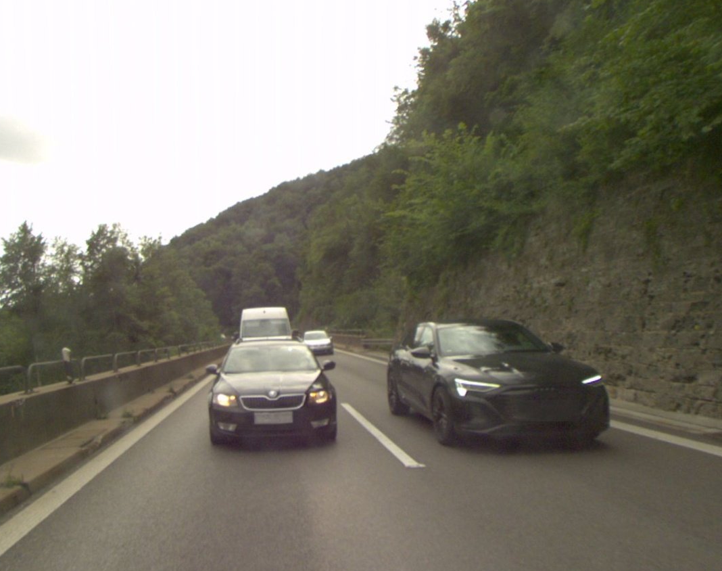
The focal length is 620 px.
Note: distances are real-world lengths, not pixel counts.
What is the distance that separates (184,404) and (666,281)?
1019 centimetres

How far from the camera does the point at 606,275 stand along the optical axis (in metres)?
13.4

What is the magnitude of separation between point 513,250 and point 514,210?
1302 mm

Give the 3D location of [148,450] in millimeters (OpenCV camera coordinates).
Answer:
(-3145, 2401, 8438)

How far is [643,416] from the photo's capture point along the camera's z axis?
1076 centimetres

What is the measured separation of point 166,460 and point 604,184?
35.7 ft

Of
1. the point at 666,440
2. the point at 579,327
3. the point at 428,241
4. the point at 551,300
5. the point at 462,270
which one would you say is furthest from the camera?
the point at 428,241

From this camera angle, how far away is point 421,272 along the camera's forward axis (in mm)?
27495

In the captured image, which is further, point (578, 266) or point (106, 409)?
point (578, 266)

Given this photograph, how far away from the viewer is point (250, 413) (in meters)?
8.97

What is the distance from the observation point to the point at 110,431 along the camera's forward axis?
944 centimetres

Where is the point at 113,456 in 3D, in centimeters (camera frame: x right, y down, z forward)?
(-355, 241, 811)

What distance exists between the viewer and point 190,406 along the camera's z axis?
13.6 meters

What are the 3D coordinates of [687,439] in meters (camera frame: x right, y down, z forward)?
(4.31, 2.14, 9.07)

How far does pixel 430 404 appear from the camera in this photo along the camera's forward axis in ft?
30.1

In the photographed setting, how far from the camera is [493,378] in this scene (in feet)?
30.1

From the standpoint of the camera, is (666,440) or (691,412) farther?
(691,412)

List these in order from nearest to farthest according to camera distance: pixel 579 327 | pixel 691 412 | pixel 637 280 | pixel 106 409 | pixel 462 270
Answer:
pixel 691 412 < pixel 106 409 < pixel 637 280 < pixel 579 327 < pixel 462 270

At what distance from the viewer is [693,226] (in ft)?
36.4

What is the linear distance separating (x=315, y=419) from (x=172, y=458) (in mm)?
2333

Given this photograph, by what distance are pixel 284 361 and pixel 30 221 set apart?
2910 inches

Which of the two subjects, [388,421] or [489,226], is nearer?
[388,421]

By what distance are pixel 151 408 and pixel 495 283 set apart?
36.8 feet
